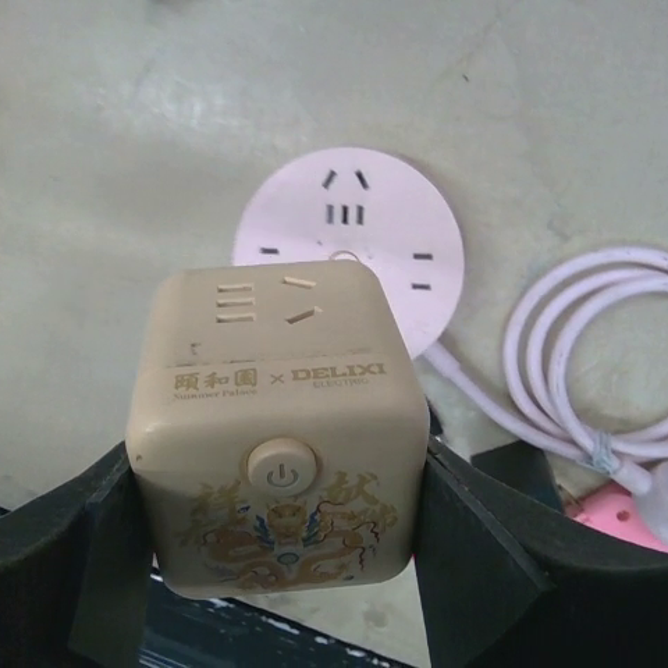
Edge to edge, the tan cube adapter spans 5.5 cm.
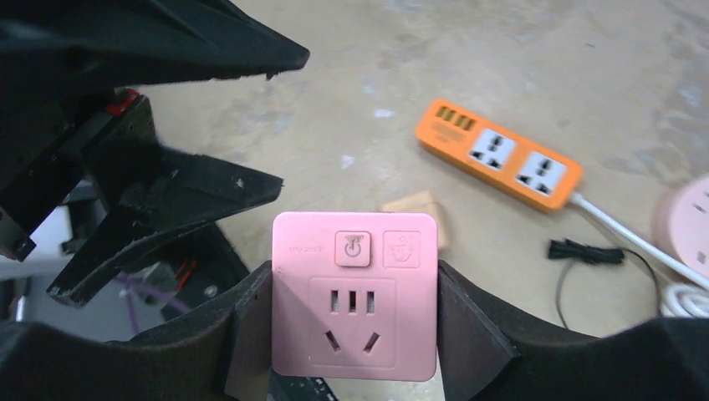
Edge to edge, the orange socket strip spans 5.4 cm.
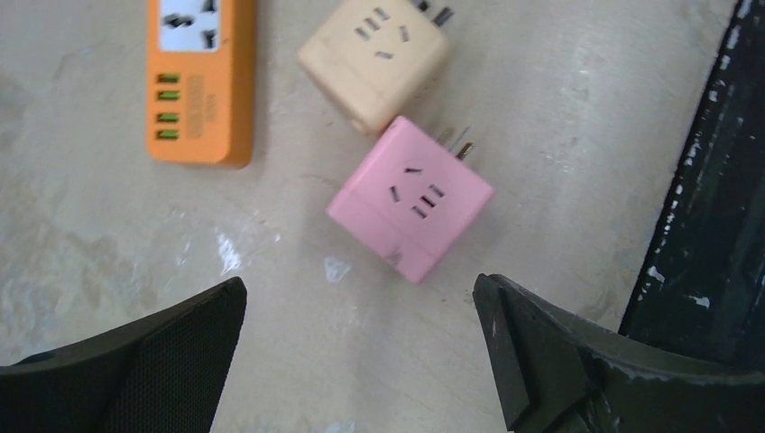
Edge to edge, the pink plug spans 5.7 cm.
